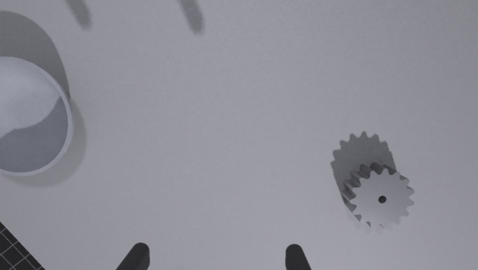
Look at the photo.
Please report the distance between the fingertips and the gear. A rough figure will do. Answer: My estimate: 0.14 m.
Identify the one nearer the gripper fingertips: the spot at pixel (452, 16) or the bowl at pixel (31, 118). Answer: Pretty sure it's the bowl.
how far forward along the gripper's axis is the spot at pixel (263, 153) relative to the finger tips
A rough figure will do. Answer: Still 0.09 m.
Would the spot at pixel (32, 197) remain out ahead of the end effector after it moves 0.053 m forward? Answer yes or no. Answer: yes
